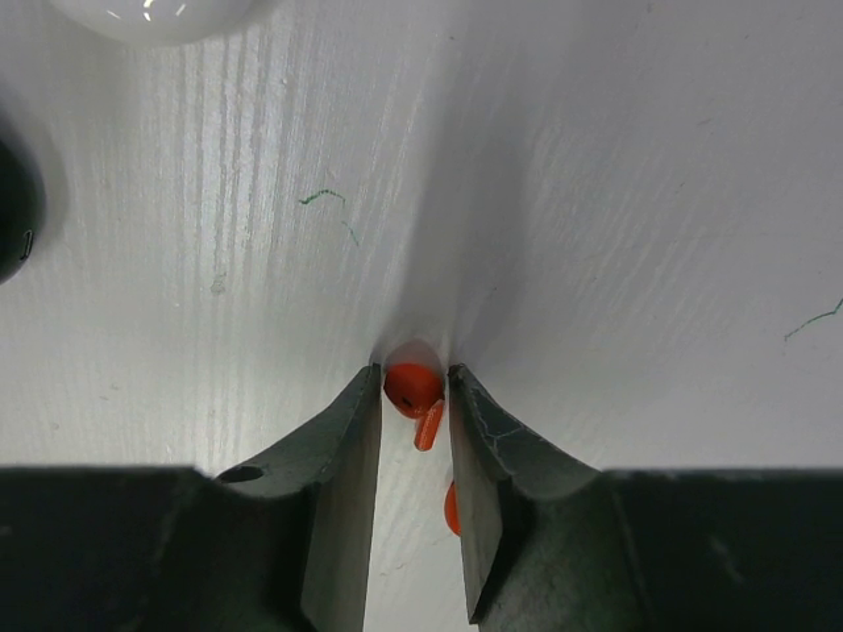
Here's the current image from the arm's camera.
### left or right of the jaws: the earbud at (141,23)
Horizontally, the earbud at (141,23) is offset from the gripper to the left.

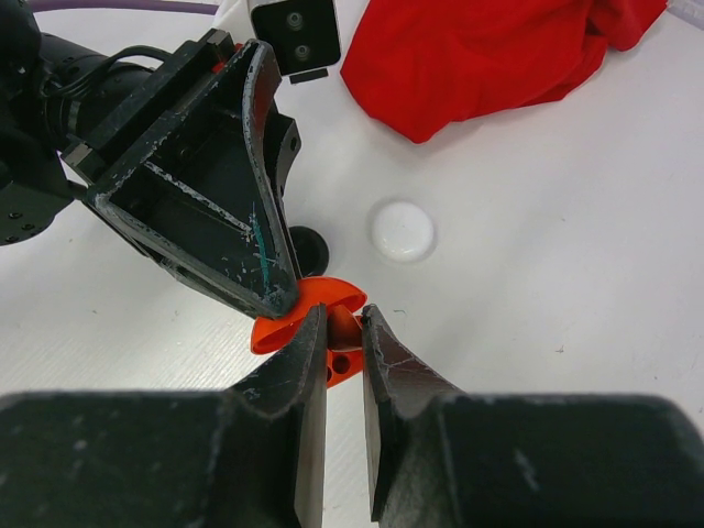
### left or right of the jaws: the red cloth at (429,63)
Horizontally, the red cloth at (429,63) is offset from the gripper to the right.

